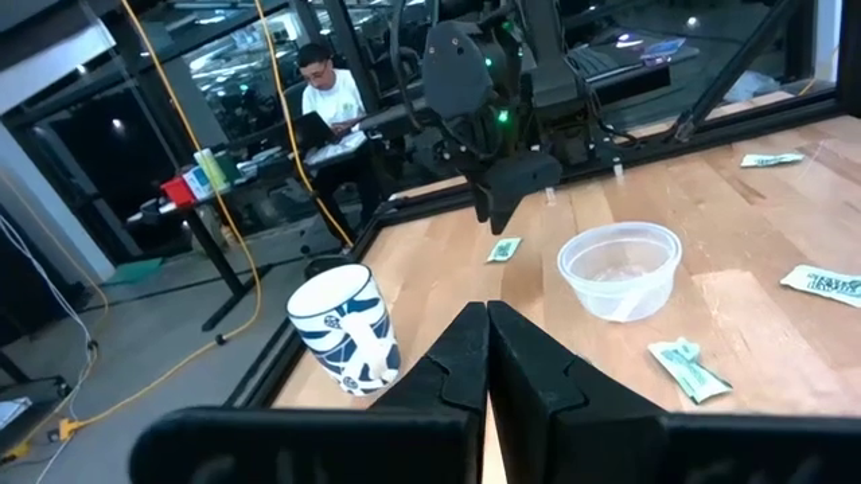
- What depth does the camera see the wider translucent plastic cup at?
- 43.8 cm
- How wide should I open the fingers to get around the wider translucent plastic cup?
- 9.0 cm
